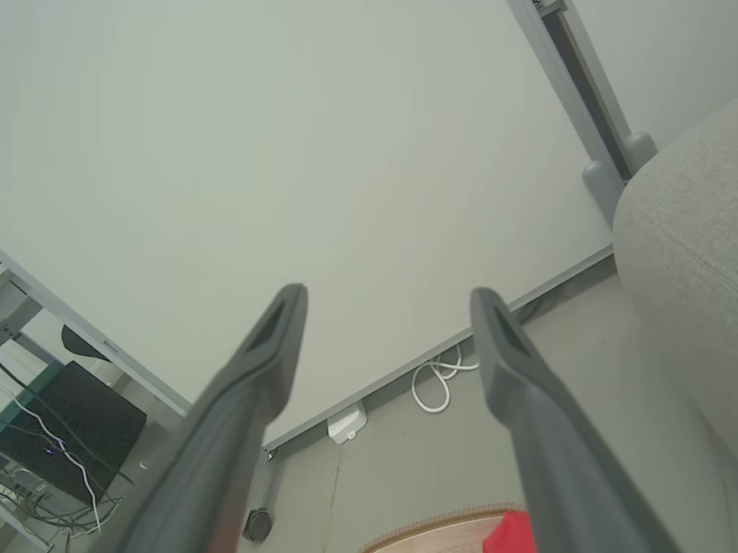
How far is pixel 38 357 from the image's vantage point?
74.16 inches

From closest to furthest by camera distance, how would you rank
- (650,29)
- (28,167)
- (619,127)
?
(650,29) < (619,127) < (28,167)

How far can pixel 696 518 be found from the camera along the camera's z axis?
17.00 inches

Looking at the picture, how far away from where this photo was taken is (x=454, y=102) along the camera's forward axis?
25.05 inches

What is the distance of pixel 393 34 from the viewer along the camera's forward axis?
0.598 meters

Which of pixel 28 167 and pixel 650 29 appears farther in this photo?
pixel 28 167

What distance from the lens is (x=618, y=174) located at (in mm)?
680

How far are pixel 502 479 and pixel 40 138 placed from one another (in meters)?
0.936

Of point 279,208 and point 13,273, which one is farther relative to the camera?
point 13,273

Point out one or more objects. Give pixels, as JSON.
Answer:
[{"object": "black box", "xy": [67, 423]}]

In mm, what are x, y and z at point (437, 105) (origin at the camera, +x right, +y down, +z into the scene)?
(107, -269, 640)

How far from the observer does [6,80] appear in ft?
2.141

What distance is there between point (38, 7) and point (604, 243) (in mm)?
990

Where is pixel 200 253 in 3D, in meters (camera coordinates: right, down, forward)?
(-0.314, -0.042, 0.784)

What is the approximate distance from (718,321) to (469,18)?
1.720ft

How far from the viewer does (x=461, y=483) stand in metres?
0.679

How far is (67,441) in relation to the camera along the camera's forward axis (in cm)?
154.4

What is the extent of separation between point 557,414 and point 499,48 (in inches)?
26.10
